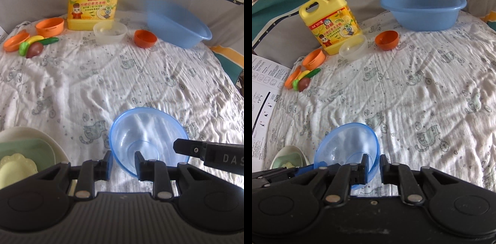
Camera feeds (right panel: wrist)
(1) How far is the spot at pixel column 396, row 104 from me, looking through this camera?
a. 43 cm
b. 72 cm
c. 26 cm
d. 15 cm
Solution: c
(2) In this picture, how far from the camera is the spot at pixel column 271, row 135?
a. 60 cm
b. 40 cm
Solution: b
(3) In this picture, how far from the camera is the spot at pixel column 466, row 50?
a. 25 cm
b. 14 cm
Solution: a
(4) What's the as-the-crow-flies distance from the spot at pixel column 480, row 99 to the spot at pixel column 273, row 69?
a. 47 cm
b. 25 cm
c. 87 cm
d. 13 cm
Solution: c
(5) How far is the spot at pixel column 480, row 99 from where the picture was taken?
a. 192 cm
b. 41 cm
c. 89 cm
d. 19 cm
Solution: d
(6) Which sits closer to the camera, the spot at pixel column 338, row 27 or the spot at pixel column 273, row 76, in this frame?
a. the spot at pixel column 273, row 76
b. the spot at pixel column 338, row 27
Solution: b
